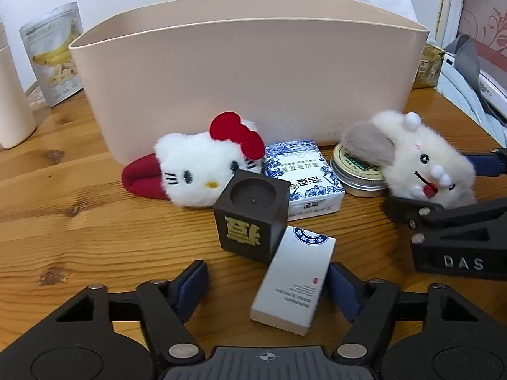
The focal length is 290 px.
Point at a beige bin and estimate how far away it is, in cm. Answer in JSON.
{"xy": [306, 66], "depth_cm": 17.3}
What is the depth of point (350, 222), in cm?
19.2
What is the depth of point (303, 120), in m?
0.211
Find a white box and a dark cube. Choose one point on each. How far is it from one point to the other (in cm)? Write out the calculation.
White box: pixel (284, 303), depth ≈ 13.6 cm
Dark cube: pixel (250, 210), depth ≈ 13.8 cm
Gap across the image ≈ 5.0 cm
Depth gap = 13.8 - 13.6 = 0.2 cm
Straight-line distance = sqrt(gap across the image^2 + depth gap^2) = sqrt(5.0^2 + 0.2^2) = 5.0 cm
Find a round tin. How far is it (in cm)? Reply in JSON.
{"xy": [361, 179], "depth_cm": 19.5}
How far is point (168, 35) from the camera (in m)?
0.137
